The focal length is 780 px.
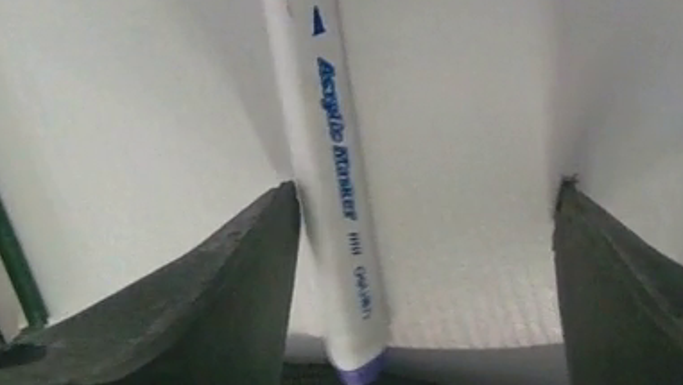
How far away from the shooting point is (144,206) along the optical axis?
0.560 feet

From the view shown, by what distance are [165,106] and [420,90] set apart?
0.168 feet

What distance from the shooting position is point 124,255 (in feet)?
0.587

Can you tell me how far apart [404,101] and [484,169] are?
2.1cm

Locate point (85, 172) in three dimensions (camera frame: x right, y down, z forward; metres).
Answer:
(-0.053, -0.005, 0.170)

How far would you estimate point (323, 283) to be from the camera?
0.527 feet

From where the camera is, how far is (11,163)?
173 millimetres

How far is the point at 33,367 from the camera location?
7.1 cm

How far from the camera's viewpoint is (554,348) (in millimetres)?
166

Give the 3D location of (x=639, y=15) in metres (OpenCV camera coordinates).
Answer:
(0.052, -0.031, 0.127)

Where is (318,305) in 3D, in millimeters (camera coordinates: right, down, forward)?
(-4, 23, 168)

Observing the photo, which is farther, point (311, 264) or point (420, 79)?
point (311, 264)

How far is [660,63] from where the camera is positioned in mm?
130

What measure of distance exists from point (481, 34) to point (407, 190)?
0.117 feet

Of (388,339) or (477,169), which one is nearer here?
(477,169)

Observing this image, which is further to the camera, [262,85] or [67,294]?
[67,294]

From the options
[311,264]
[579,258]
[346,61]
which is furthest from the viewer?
[311,264]

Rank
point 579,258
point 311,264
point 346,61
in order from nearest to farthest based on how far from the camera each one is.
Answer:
point 579,258
point 346,61
point 311,264

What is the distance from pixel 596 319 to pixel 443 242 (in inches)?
1.99

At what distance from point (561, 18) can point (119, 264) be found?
110 millimetres

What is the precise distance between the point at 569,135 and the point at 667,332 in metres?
0.066

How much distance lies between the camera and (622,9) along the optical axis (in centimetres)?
12.7

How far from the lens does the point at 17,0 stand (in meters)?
0.153
